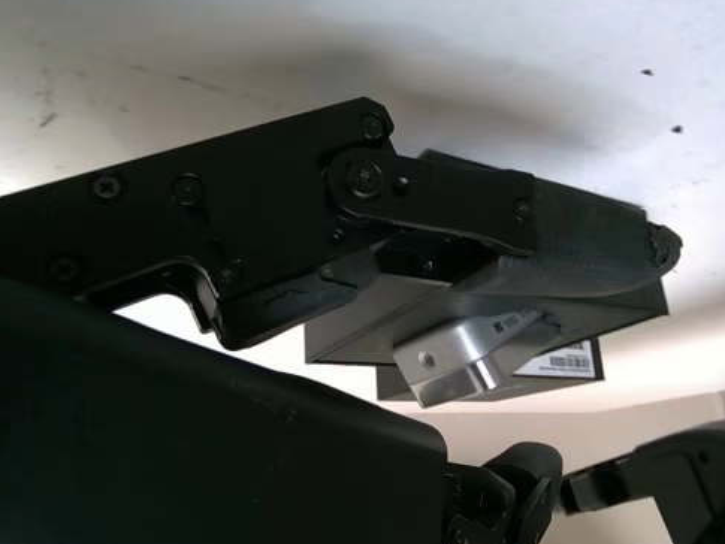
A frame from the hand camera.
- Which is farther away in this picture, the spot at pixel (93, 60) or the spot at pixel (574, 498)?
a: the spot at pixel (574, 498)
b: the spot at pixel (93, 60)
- a
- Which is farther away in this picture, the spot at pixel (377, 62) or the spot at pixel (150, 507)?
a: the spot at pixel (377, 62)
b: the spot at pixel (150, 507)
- a
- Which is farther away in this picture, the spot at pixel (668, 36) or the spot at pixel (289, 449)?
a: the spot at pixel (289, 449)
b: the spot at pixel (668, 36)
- b
